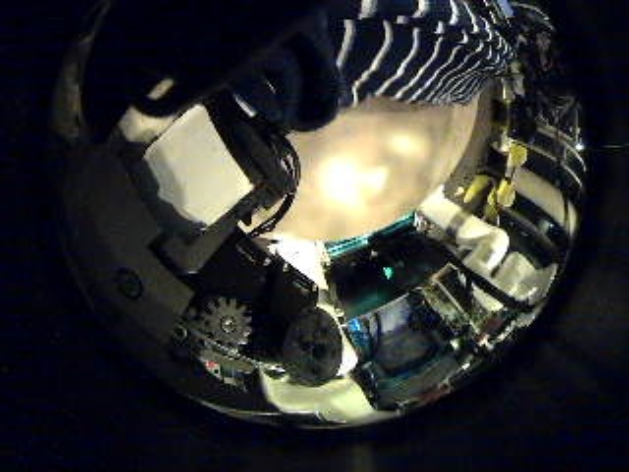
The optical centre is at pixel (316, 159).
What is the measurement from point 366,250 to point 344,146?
0.381 meters

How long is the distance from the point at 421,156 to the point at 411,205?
0.424 ft

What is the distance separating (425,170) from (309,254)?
0.360 meters

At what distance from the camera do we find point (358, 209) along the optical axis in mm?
289

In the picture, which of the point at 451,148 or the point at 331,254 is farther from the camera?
the point at 331,254

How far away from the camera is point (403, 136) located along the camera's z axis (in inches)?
10.42

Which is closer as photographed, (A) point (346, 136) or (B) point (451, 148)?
(A) point (346, 136)

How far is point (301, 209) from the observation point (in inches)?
10.33

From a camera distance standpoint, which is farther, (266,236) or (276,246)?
(276,246)

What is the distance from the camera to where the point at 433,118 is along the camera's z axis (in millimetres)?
270

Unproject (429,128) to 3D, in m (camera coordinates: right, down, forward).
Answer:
(0.248, -0.067, 0.274)

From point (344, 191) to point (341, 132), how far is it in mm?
109

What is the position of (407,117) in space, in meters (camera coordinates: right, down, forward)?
(0.177, -0.082, 0.255)

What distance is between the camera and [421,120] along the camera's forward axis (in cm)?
26.4

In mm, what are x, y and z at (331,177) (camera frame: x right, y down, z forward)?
(25, 32, 256)

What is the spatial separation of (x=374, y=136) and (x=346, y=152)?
58 millimetres

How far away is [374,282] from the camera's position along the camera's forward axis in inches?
13.81

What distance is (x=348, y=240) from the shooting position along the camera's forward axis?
399mm

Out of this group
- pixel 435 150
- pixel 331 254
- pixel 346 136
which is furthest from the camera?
pixel 331 254

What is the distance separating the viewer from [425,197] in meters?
0.332

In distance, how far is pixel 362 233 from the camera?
31.4cm

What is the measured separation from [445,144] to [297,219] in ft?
1.280

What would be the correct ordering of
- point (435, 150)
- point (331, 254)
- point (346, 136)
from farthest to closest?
point (331, 254), point (435, 150), point (346, 136)
